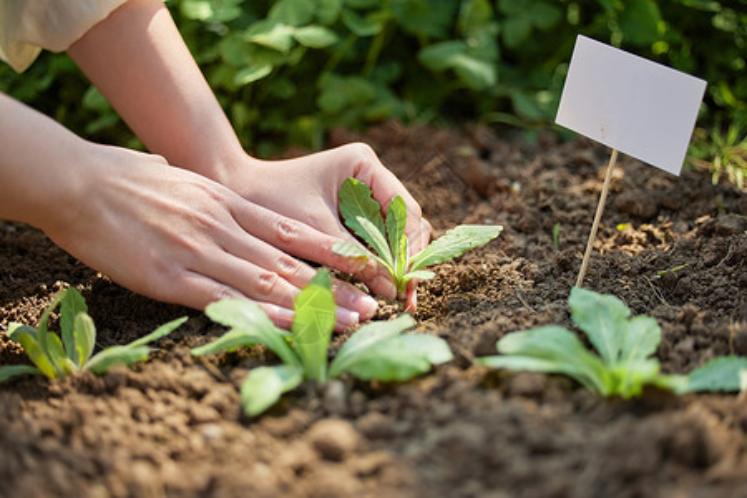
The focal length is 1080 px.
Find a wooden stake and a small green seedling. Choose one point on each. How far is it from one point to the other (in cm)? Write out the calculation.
Wooden stake: pixel (596, 218), depth ~ 62.3 cm
Small green seedling: pixel (312, 344), depth ~ 53.6 cm
Gap in the image plane ~ 17.2 cm
Depth gap = 62.3 - 53.6 = 8.7 cm
Distance = sqrt(gap in the image plane**2 + depth gap**2) = sqrt(17.2**2 + 8.7**2) = 19.3 cm
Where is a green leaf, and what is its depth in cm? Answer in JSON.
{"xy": [550, 356], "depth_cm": 51.6}
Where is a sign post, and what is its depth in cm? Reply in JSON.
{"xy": [628, 112], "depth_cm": 60.1}
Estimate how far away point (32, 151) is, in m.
0.559
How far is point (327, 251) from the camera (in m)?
0.625
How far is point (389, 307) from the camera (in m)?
0.630
